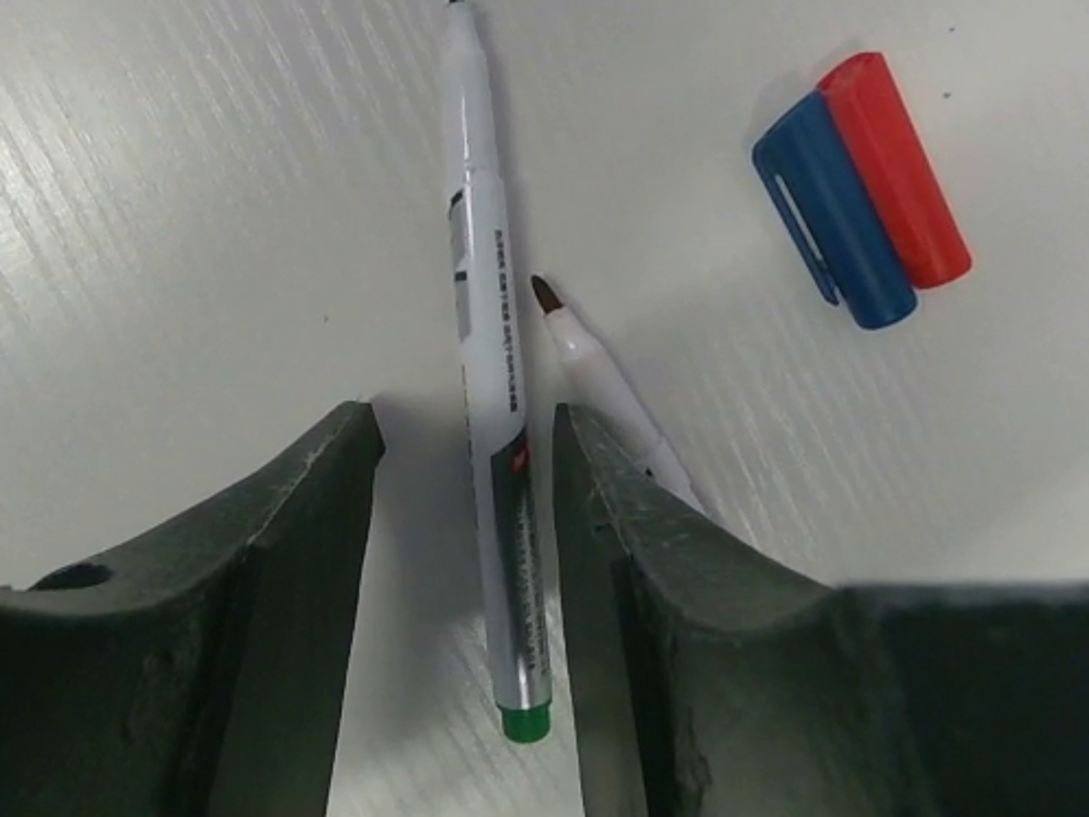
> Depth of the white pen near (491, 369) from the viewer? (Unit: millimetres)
149 mm
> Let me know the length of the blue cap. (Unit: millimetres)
40 mm
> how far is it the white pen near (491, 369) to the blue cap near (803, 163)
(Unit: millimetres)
63 mm
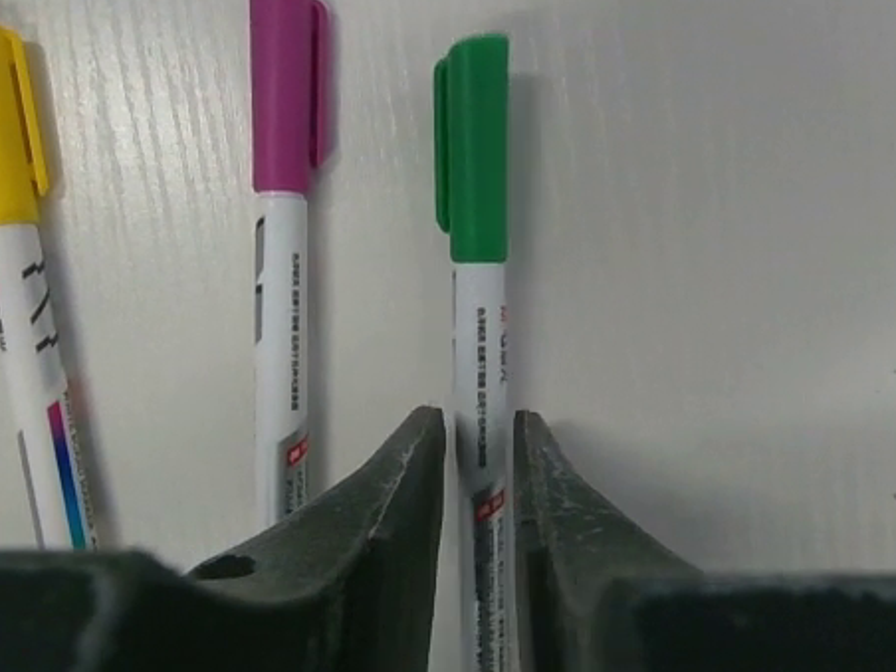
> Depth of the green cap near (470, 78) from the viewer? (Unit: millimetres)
141 mm
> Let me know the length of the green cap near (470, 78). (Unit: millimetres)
41 mm
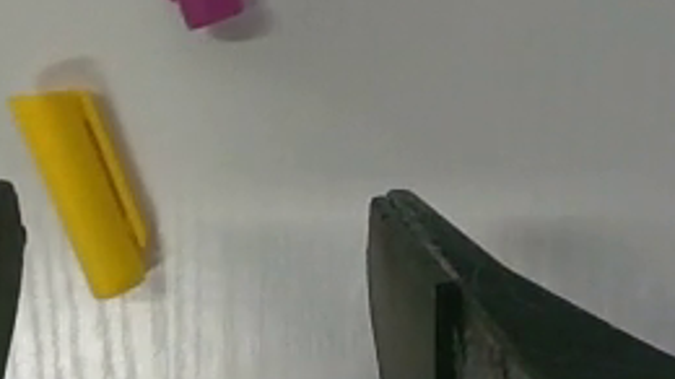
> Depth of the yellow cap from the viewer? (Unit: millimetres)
188 mm
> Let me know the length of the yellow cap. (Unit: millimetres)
39 mm
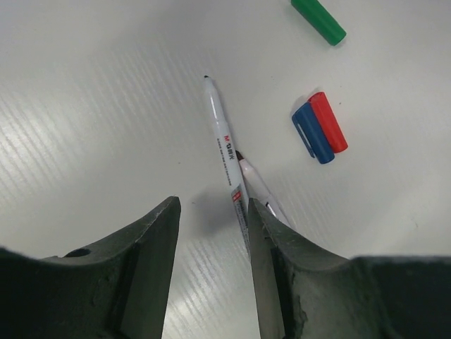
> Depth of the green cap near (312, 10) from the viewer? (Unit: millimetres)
173 mm
